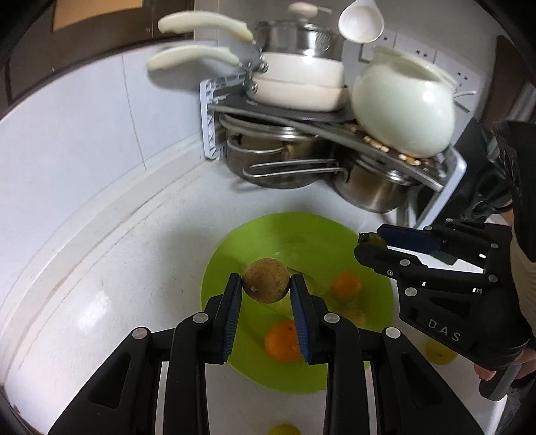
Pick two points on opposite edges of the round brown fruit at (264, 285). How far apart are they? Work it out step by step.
True size ≈ 2.7 cm
Edges: (263, 304), (268, 258)
Size in pixels = sqrt((268 - 263)^2 + (304 - 258)^2) = 46 px
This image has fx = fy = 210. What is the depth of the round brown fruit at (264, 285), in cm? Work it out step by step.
Depth = focal length * true size / size in pixels = 210 * 2.7 / 46 = 12.3 cm
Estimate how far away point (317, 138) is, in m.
0.27
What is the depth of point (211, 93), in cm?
28.1
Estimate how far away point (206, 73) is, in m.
0.28
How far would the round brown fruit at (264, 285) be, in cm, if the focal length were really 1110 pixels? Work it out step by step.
Depth = focal length * true size / size in pixels = 1110 * 2.7 / 46 = 65.2 cm
